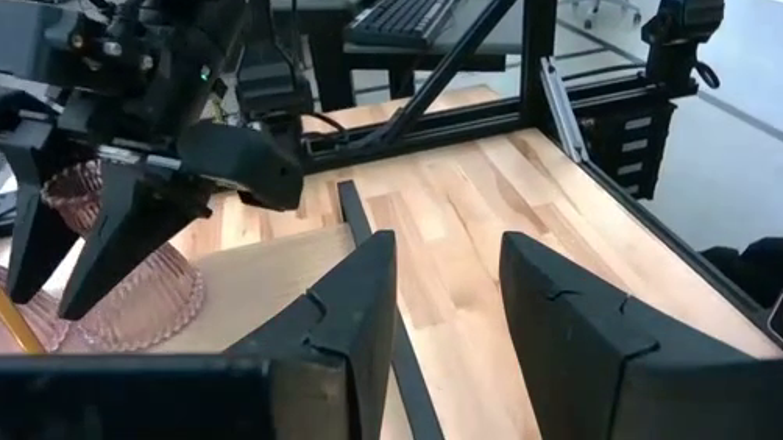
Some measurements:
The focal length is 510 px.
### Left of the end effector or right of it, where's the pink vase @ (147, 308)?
Left

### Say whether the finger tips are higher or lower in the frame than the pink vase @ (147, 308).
Higher

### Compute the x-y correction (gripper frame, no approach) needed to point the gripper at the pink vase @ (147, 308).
16.4cm to the left / 12.8cm down

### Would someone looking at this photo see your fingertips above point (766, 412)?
Yes

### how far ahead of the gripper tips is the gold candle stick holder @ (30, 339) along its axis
11.8cm

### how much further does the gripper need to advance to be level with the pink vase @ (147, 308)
15.5cm

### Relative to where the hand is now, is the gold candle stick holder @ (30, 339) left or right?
Left

